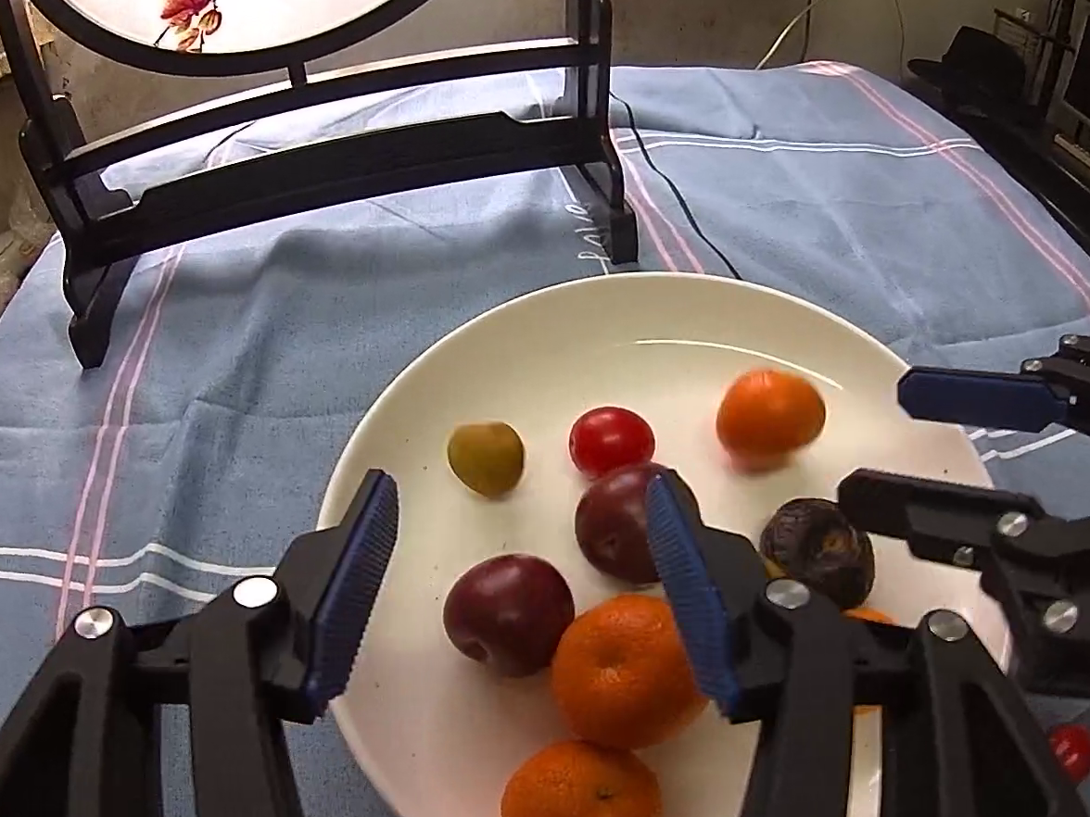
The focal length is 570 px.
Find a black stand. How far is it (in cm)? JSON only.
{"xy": [344, 169], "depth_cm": 32.1}
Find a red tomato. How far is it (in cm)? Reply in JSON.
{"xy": [609, 439], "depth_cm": 19.8}
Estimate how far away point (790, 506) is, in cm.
17.8
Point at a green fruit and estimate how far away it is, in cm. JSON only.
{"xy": [487, 455], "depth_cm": 19.7}
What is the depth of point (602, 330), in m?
0.25
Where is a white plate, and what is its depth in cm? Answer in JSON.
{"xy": [530, 336], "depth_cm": 24.4}
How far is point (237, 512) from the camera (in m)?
0.21
